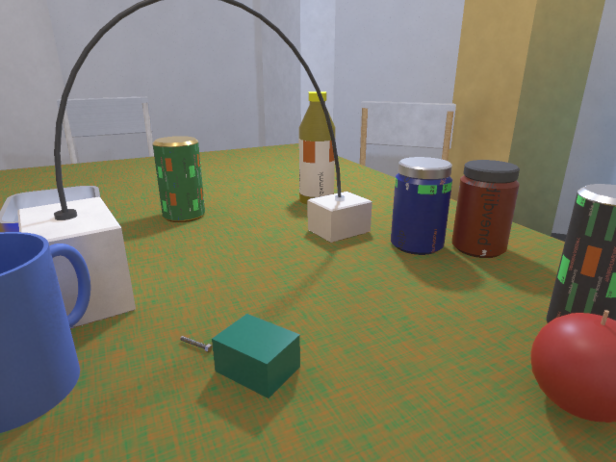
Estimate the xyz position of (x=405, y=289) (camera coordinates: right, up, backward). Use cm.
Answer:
(10.7, -6.4, -46.4)

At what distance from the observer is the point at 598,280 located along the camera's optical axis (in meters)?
0.35

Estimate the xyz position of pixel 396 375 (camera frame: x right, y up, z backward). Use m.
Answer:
(0.070, -0.115, -0.337)

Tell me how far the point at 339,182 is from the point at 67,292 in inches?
13.85

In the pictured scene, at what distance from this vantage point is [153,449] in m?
0.27

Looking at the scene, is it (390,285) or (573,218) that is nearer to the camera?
(573,218)

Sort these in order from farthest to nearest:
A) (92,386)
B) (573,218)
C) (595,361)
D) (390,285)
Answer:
(390,285)
(573,218)
(92,386)
(595,361)

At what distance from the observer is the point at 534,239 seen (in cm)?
59.2

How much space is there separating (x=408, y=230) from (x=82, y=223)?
363mm

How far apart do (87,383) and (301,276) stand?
9.42 inches

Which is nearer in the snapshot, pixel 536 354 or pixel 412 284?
pixel 536 354

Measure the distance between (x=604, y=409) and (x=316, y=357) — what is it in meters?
0.20

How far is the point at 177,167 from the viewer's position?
2.029ft

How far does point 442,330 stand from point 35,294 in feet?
1.08

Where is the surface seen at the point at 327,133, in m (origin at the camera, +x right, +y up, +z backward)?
(0.032, 0.158, -0.688)

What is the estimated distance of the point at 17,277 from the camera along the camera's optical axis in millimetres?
268

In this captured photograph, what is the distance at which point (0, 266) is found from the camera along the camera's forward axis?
330 mm

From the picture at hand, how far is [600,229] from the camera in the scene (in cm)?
33.4

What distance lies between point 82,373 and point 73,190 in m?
0.48

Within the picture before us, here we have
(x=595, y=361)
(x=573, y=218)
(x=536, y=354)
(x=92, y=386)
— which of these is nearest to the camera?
(x=595, y=361)

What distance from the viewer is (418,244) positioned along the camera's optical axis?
53.4cm

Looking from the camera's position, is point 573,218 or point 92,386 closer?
point 92,386

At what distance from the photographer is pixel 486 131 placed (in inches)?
70.69
